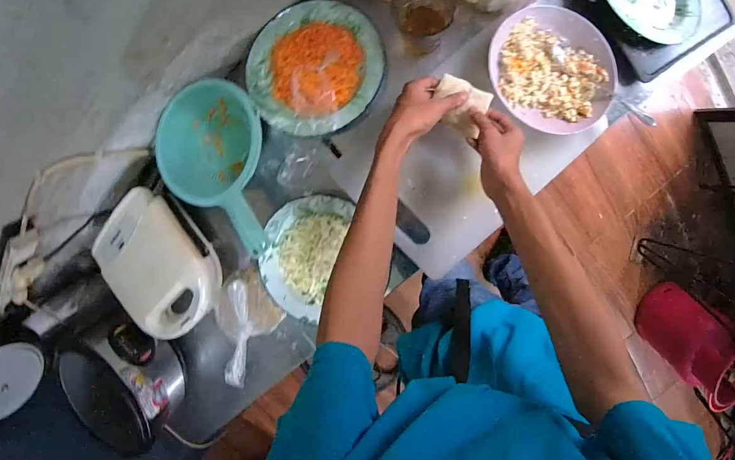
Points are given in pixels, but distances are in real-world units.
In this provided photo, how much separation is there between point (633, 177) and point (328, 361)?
1419 mm

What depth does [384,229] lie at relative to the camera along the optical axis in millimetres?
419

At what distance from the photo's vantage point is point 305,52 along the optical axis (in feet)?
1.800

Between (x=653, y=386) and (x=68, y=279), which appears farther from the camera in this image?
(x=653, y=386)

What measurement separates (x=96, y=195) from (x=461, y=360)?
2.123 feet

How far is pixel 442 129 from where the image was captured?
538 mm

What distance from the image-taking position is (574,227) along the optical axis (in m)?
1.281

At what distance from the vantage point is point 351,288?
391 mm

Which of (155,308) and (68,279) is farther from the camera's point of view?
(68,279)

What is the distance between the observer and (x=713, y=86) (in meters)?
1.090

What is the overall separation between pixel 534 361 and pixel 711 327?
1.047m

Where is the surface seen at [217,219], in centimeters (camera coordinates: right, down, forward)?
(-28.7, -2.3, 69.6)

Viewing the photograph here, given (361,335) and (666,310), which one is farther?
(666,310)

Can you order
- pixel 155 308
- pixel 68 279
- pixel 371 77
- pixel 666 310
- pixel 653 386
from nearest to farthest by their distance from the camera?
pixel 371 77, pixel 155 308, pixel 68 279, pixel 666 310, pixel 653 386

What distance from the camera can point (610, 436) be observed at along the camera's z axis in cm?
24.3

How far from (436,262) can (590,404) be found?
356mm

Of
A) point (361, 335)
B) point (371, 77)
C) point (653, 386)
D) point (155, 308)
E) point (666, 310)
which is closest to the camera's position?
point (361, 335)

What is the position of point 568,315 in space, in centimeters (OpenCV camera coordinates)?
(19.7, 8.3, 33.4)

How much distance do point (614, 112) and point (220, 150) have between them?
0.653 metres

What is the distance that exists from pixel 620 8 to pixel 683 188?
1.197 m

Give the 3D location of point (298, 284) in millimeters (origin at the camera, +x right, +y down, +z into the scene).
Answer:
(-117, 90, 635)

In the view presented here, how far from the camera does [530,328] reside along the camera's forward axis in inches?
20.42

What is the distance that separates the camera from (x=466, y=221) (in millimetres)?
585
